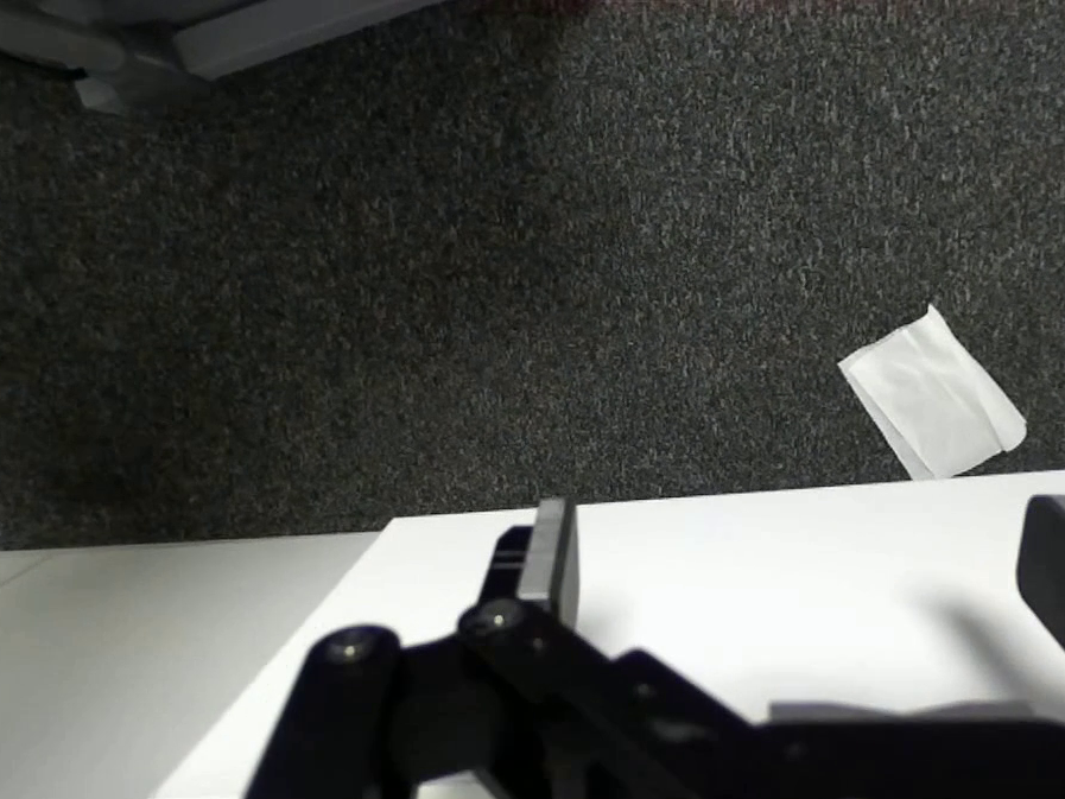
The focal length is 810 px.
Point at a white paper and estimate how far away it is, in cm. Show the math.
Position in the image: (936, 398)
Edges: (883, 434), (983, 367)
Span in pixels = √((983 - 883)² + (434 - 367)²) = 120 px
True span ≈ 14.0 cm
Depth = focal length · true span / span in pixels = 810 · 14.0 / 120 = 94.5 cm
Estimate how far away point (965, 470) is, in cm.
100.1
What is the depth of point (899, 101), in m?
0.91
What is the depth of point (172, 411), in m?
1.03
